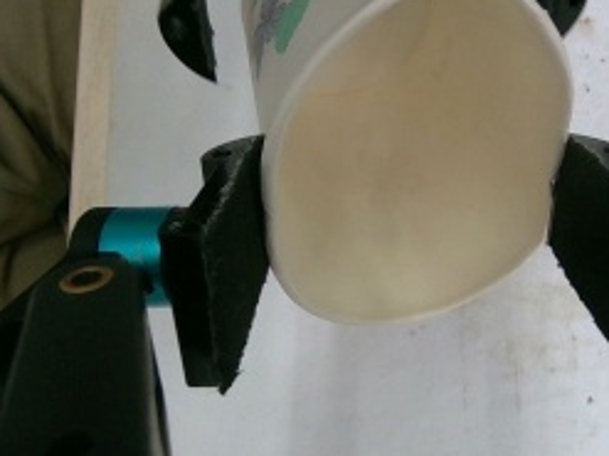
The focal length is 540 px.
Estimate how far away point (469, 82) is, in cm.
12.0
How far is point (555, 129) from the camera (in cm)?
10.1
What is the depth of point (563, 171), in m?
0.103
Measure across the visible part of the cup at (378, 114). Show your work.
Real span: about 5.5 cm
Opposite edges: (262, 127), (571, 93)
Apparent span = sqrt((571 - 262)^2 + (127 - 93)^2) = 311 px
